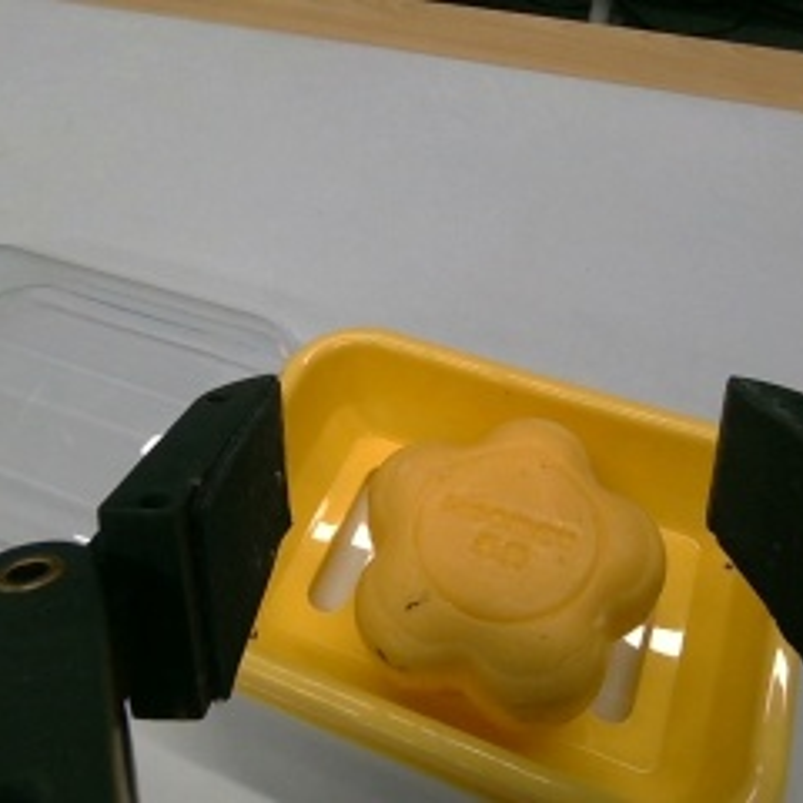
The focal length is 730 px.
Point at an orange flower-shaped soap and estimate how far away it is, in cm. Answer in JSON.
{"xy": [510, 560], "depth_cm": 14.1}
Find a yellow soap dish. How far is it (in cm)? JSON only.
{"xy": [734, 717], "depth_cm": 14.1}
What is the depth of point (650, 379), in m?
0.224
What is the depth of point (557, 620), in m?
0.134
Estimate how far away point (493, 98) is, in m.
0.316
